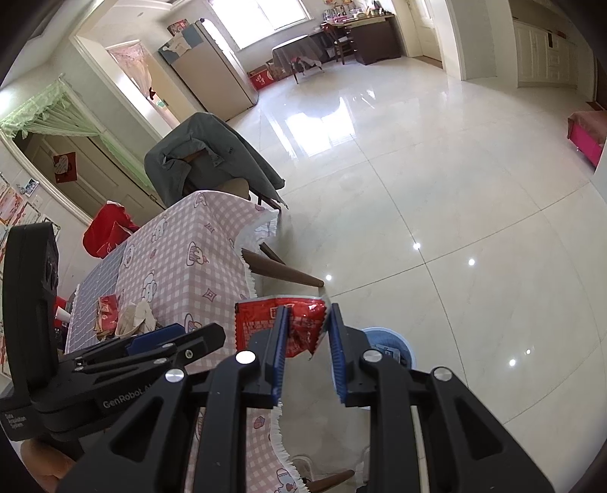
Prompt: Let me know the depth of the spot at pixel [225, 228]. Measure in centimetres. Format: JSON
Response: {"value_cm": 58}

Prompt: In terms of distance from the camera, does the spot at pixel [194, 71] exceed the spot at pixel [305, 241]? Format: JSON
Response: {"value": true}

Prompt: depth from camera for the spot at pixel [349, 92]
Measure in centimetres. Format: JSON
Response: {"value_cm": 210}

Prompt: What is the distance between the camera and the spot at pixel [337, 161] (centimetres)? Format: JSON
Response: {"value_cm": 151}

